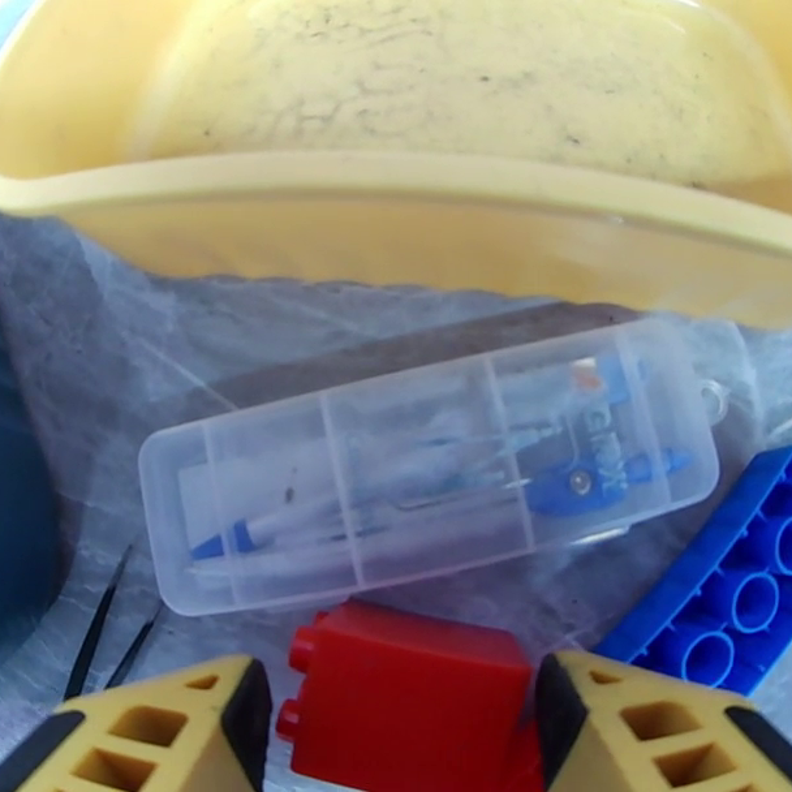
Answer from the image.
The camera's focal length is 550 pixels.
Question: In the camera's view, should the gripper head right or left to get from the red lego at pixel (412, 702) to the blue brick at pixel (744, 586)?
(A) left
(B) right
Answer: B

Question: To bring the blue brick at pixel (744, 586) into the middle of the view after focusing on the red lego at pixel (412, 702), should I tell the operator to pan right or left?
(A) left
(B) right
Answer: B

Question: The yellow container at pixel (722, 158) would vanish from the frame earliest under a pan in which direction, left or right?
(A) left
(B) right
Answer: A

